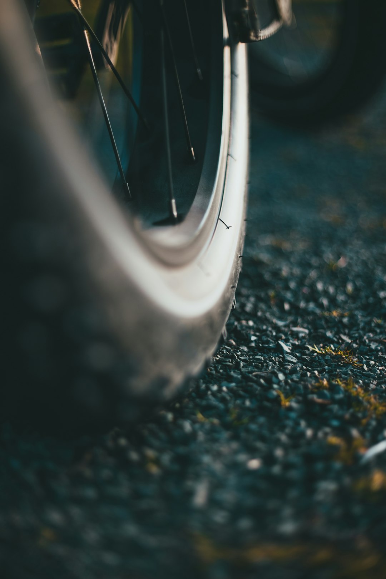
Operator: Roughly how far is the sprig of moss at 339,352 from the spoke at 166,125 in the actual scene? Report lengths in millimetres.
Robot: 226 mm
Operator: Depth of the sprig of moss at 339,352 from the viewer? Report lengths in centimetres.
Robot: 52.2 cm
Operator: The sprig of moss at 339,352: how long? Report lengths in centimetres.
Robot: 4.7 cm
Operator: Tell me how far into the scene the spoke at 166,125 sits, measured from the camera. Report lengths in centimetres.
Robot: 49.2 cm
